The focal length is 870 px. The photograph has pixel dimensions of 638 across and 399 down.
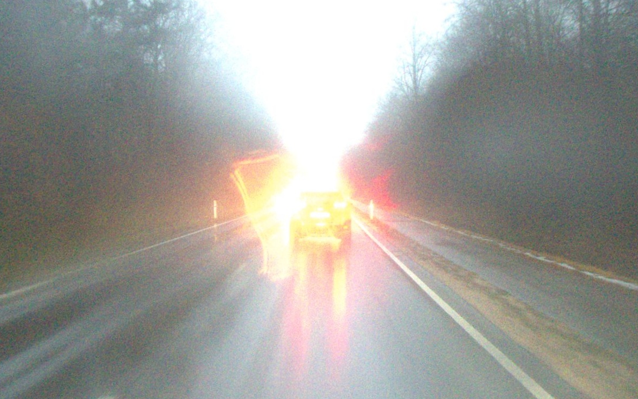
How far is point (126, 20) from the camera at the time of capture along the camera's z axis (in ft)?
210

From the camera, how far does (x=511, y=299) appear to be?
13537mm

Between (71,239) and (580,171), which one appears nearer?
(580,171)

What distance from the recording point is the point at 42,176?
34476 millimetres

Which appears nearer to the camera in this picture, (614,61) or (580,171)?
(614,61)

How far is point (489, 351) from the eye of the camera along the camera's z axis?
29.0 ft

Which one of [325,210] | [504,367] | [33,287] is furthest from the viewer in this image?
[325,210]

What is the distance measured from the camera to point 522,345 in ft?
26.7

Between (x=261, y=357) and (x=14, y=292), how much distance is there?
7.64m

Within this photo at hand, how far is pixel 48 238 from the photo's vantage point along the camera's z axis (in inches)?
1270

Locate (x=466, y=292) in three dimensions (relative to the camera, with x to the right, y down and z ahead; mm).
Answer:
(2342, 1398, 13759)

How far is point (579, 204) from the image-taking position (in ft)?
103

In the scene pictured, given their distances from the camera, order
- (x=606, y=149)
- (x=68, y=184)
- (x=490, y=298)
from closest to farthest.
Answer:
(x=490, y=298) → (x=606, y=149) → (x=68, y=184)

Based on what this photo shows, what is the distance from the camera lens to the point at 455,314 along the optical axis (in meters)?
11.1

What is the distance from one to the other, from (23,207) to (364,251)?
62.2ft

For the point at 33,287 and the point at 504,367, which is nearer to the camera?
the point at 504,367

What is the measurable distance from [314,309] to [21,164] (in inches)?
601

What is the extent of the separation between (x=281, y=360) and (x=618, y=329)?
184 inches

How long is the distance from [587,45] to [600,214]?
213 inches

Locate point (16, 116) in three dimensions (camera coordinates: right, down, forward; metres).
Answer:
(-11.98, -3.13, 34.70)

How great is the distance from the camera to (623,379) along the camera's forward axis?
24.8 feet

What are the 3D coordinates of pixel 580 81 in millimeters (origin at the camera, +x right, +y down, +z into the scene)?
(10305, -4416, 33952)

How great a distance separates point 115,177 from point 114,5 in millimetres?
27403
